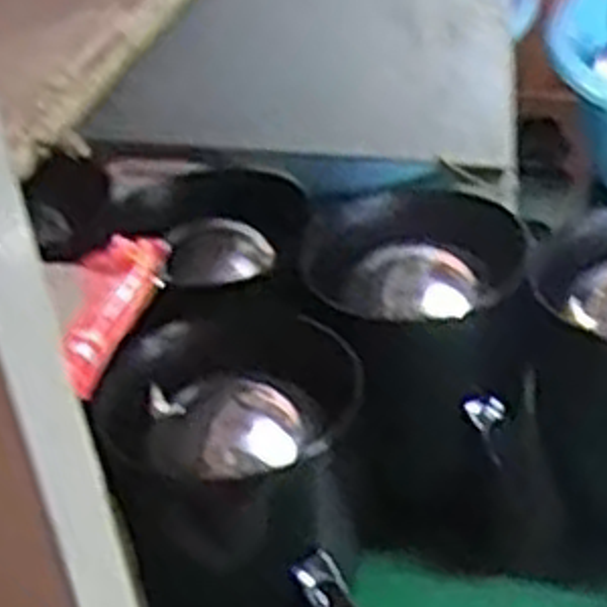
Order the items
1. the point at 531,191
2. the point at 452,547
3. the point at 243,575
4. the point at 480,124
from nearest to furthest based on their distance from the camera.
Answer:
the point at 243,575
the point at 452,547
the point at 480,124
the point at 531,191

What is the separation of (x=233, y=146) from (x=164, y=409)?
1.023 feet

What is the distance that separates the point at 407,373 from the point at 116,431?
15.9 cm

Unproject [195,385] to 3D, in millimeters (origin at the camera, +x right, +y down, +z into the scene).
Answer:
(-53, 41, 647)

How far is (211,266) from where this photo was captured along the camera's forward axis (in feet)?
2.42

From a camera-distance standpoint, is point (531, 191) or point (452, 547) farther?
point (531, 191)

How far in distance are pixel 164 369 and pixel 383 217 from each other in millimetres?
166

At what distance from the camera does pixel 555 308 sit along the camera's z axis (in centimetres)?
68.3

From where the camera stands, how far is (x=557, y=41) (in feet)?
3.38

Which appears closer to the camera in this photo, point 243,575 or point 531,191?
point 243,575

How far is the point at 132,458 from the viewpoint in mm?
615

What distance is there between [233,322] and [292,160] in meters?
0.27

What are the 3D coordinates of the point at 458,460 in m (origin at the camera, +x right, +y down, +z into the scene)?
(0.086, 0.088, 0.709)

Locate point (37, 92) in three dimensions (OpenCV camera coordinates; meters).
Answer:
(-0.110, -0.088, 0.557)

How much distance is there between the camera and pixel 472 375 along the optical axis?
27.19 inches

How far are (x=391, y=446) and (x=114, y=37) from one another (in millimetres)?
256

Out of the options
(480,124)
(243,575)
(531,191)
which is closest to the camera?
(243,575)

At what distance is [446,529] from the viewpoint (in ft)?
2.37

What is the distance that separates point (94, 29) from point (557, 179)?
576 millimetres

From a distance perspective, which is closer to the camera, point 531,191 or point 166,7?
point 166,7

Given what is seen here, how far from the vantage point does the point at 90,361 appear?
0.42 meters

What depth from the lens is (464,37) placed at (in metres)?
0.85

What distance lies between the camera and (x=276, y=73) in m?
0.88
